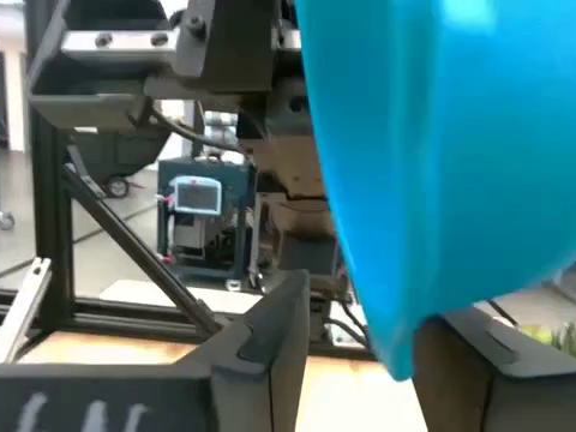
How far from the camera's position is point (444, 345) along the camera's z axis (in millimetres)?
72

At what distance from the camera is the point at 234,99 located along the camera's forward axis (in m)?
0.132

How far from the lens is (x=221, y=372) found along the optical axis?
0.130 feet

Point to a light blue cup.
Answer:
[491, 143]

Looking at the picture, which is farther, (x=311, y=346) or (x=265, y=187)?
(x=311, y=346)

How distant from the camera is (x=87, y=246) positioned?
10.446 feet

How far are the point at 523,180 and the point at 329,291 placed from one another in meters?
0.505

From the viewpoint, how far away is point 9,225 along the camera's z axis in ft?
10.935

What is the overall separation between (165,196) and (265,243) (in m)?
2.409

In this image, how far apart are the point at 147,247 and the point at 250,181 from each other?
1.994 m

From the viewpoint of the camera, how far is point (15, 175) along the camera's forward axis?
424.9 centimetres

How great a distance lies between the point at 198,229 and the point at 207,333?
2163 mm

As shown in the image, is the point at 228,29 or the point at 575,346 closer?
the point at 228,29

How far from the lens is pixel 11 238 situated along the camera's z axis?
3200mm

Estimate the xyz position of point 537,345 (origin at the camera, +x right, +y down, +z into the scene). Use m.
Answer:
(0.041, 0.021, 0.061)

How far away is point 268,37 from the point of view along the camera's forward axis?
0.325 ft

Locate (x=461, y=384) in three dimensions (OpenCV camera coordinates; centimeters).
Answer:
(3.0, 2.9, 6.5)

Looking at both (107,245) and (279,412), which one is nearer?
(279,412)
